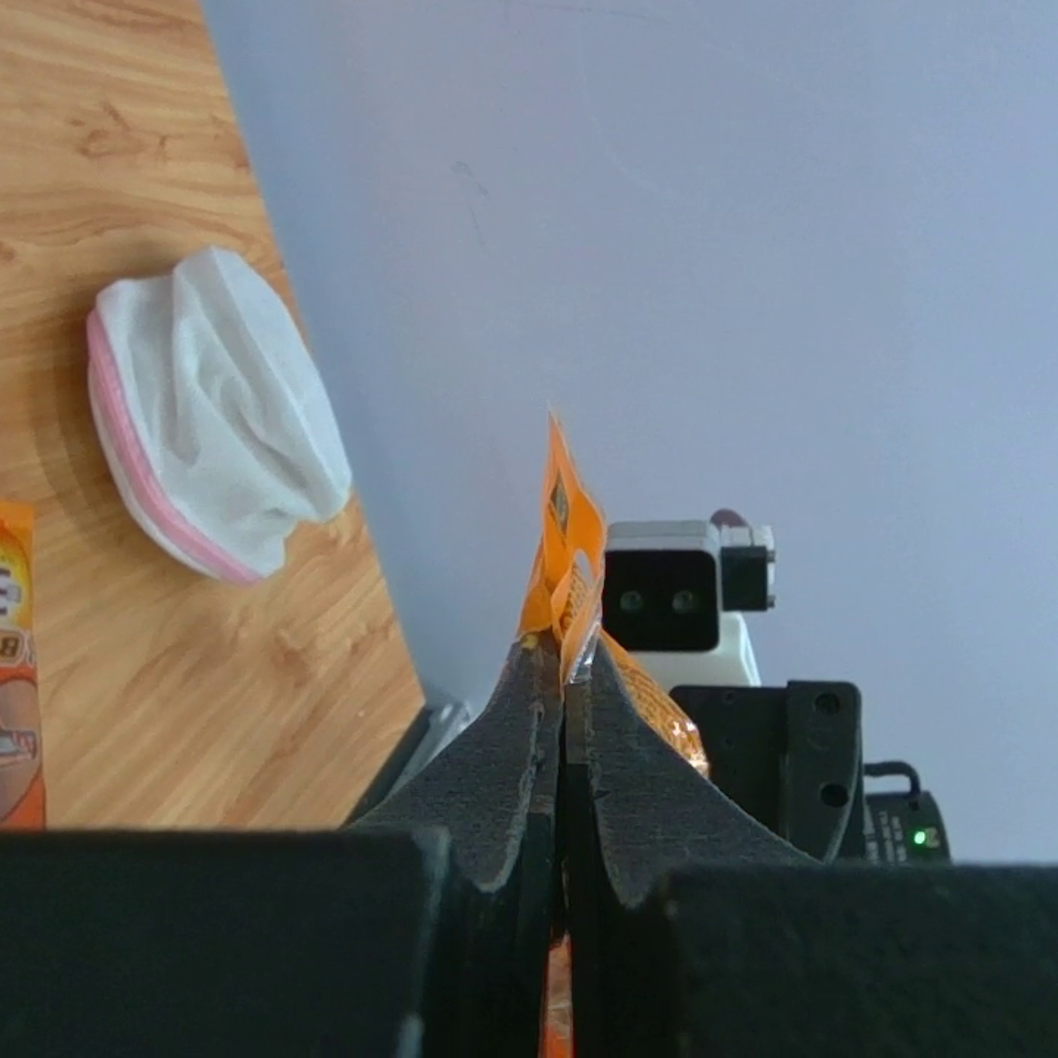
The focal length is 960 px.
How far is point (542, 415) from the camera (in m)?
0.74
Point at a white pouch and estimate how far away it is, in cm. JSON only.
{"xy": [212, 413], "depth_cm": 45.9}
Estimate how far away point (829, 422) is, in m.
0.71
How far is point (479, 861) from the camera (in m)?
0.07
